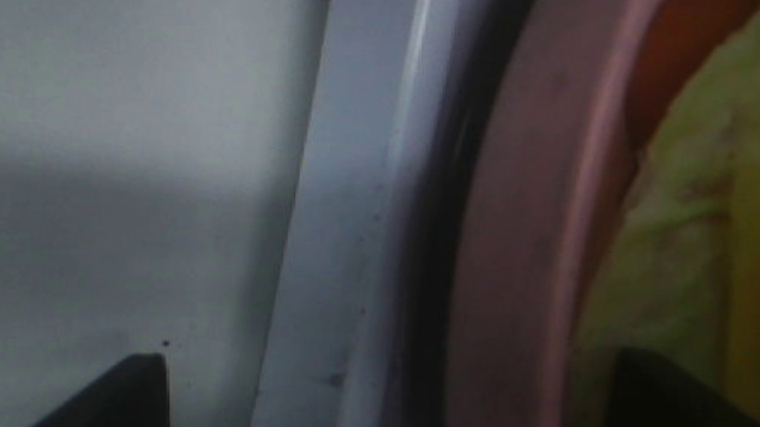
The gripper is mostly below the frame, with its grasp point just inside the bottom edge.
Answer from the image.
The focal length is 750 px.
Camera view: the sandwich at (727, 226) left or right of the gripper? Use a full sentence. To grasp the sandwich at (727, 226), the jaws have to slide right.
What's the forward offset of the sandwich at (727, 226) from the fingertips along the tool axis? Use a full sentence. Depth-wise, along the approach, the sandwich at (727, 226) lies in front of the fingers by 0.008 meters.
